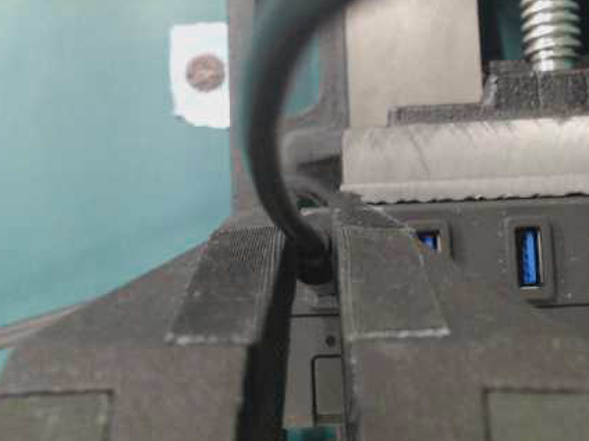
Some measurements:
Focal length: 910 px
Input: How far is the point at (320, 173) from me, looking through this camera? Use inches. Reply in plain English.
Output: The point at (320, 173) appears at a camera distance of 9.0 inches.
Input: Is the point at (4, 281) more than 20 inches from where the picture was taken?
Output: No
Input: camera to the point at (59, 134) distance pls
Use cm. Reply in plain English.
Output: From the viewpoint of this photo, the point at (59, 134) is 25.6 centimeters away.
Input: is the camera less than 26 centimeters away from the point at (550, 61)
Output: Yes
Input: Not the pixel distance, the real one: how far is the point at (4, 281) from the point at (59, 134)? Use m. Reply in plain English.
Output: The segment joining the point at (4, 281) and the point at (59, 134) has a length of 0.043 meters.
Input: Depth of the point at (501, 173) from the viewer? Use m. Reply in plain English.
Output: In camera coordinates, the point at (501, 173) has a depth of 0.189 meters.
